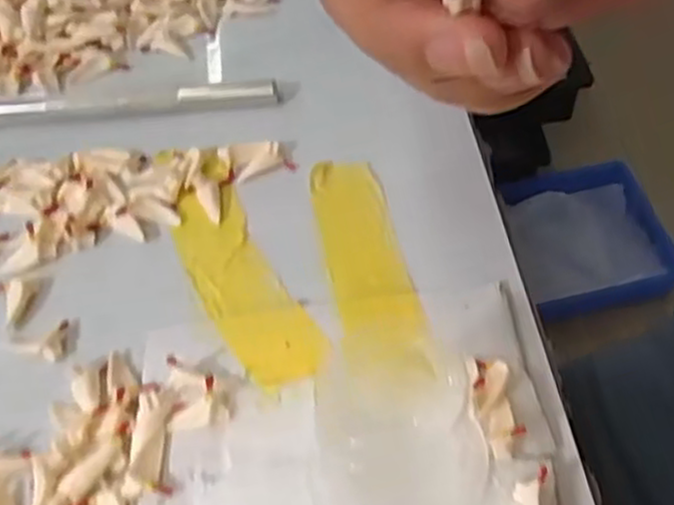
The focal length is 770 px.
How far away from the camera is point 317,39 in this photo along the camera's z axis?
0.894ft

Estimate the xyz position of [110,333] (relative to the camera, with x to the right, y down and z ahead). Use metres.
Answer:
(-0.055, 0.020, 0.202)

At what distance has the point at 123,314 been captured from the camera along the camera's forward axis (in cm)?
20.6

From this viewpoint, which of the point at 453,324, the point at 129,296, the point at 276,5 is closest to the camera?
the point at 453,324

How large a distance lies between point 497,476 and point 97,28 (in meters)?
0.201

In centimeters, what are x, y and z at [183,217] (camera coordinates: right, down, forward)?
(-4.2, -1.0, 22.4)

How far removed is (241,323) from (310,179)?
0.172 feet

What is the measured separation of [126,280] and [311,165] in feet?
0.200

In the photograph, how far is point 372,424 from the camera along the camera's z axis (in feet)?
0.559

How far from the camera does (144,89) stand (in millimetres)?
259

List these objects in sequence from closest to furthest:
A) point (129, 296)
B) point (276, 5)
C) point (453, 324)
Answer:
point (453, 324) → point (129, 296) → point (276, 5)

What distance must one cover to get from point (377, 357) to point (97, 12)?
16.7 centimetres

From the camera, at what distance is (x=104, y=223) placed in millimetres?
223

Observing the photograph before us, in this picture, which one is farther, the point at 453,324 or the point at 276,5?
the point at 276,5

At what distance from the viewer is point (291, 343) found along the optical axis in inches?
7.48

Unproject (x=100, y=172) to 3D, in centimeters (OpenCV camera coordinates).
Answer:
(-6.6, -2.3, 23.3)

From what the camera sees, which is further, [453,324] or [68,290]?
[68,290]

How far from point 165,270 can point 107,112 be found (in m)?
0.067

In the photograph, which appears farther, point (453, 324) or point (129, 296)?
point (129, 296)

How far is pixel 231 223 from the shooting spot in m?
0.221

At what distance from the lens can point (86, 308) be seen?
20.8cm

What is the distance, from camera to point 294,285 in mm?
204

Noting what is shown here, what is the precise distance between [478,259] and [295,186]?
60mm
